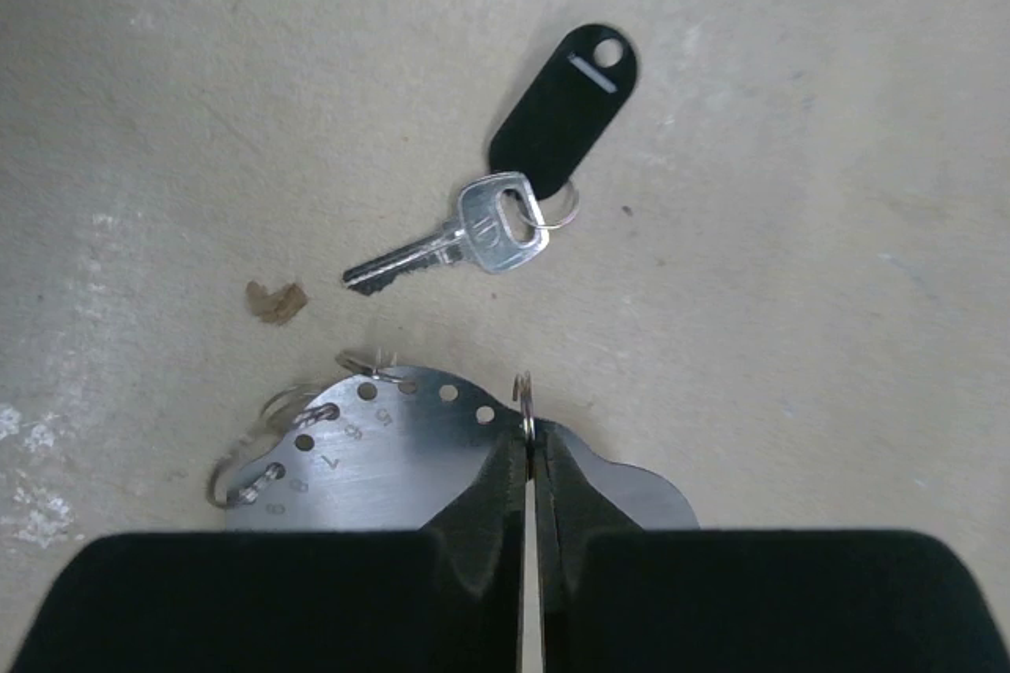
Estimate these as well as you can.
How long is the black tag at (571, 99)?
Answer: 0.042 meters
